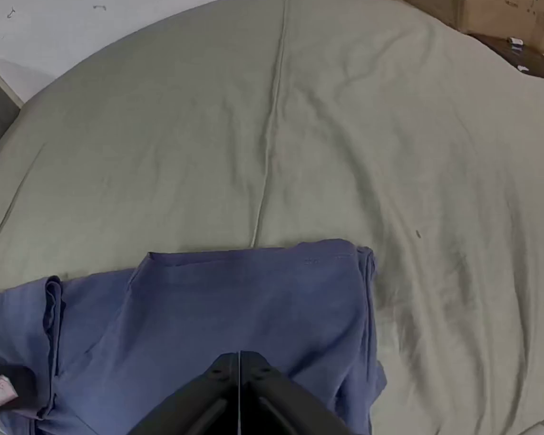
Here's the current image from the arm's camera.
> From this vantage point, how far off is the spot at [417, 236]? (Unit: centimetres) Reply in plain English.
It's roughly 19.2 cm from the lens.
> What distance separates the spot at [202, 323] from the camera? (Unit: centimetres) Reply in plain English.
Around 16.2 cm.
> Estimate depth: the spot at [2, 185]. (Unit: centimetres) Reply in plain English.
Close to 40.1 cm.
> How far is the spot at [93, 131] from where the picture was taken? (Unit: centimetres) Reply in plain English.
That's 38.0 cm.
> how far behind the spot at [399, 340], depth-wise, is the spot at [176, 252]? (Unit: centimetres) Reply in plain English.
The gap is 6.5 cm.
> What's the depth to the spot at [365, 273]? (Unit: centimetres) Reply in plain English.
It's 17.0 cm away.
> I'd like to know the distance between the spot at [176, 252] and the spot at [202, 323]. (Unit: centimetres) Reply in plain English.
Best guess: 7.9 cm.
